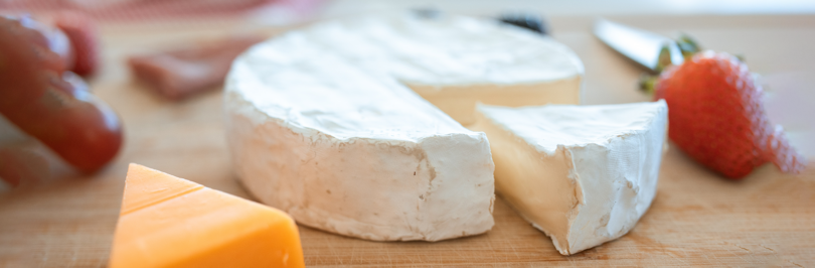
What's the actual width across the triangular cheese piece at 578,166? 4.6 centimetres
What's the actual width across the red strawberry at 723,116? 3.1 centimetres
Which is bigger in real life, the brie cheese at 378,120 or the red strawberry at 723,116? the brie cheese
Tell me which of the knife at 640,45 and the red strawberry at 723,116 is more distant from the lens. the knife
